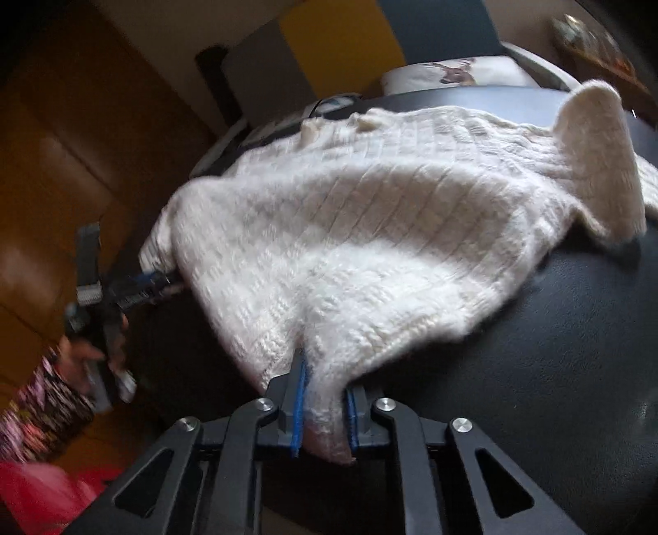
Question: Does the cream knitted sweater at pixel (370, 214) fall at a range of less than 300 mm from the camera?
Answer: Yes.

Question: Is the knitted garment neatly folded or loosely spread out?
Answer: It is loosely spread out and rumpled.

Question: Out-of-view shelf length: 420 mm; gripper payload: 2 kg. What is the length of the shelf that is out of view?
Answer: 420 mm

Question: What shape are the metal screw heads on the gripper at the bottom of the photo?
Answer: They are round.

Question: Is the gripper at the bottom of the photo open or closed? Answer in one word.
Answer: Open

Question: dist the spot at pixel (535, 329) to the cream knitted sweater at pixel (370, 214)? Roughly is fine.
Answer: 140 mm.

